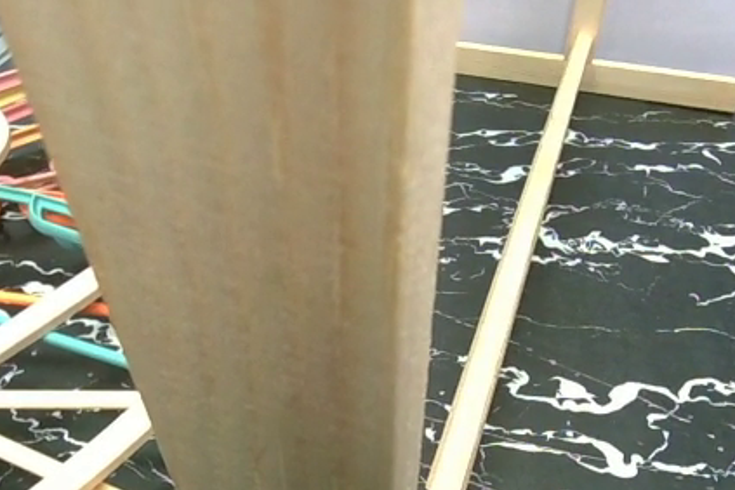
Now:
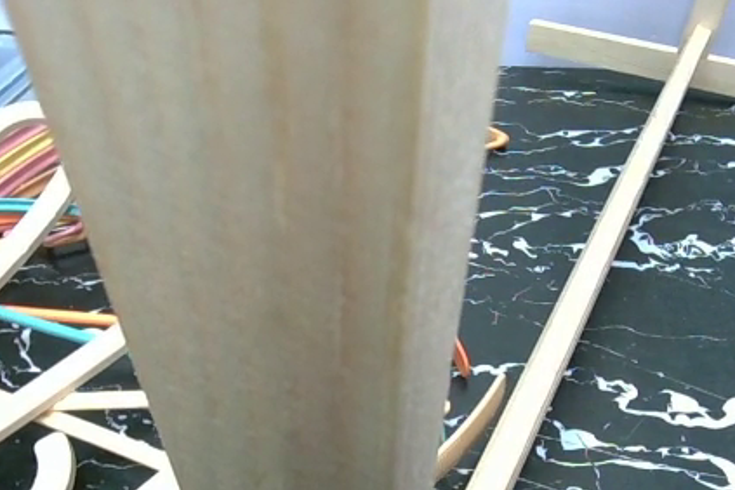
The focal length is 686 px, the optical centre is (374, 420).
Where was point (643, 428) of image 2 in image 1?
[531, 412]
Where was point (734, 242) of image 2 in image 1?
[634, 239]
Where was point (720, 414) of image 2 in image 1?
[605, 400]
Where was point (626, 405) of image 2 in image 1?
[516, 391]
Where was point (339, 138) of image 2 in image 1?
moved
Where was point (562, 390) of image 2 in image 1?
[455, 375]
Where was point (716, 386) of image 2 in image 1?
[605, 374]
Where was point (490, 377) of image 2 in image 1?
hidden
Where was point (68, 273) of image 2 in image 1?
out of view
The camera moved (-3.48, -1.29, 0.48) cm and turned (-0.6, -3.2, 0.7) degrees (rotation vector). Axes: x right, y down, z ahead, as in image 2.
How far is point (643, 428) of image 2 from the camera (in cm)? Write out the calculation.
Match in image 1: (531, 412)
Lens distortion: small
Corrected for the turn = (531, 412) rotated by (0.6, 3.2, -0.7) degrees = (572, 402)
Parallax in x = 572 − 643 = -71 px
Pixels from centre = 572 − 374 = 198 px
Depth = (focal length × move right − pixels from centre × move ahead) / parallax = (686 × (-3.48) − 198 × 0.48) / (-71) = (-2387.28 − 95.04) / (-71) = -2482.32 / (-71) = 35.0 cm
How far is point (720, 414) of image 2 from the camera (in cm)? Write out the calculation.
Match in image 1: (605, 400)
Lens distortion: small
Corrected for the turn = (605, 400) rotated by (0.6, 3.2, -0.7) degrees = (648, 389)
Parallax in x = 648 − 720 = -72 px
Pixels from centre = 648 − 374 = 274 px
Depth = (focal length × move right − pixels from centre × move ahead) / parallax = (686 × (-3.48) − 274 × 0.48) / (-72) = (-2387.28 − 131.52) / (-72) = -2518.8 / (-72) = 35.0 cm
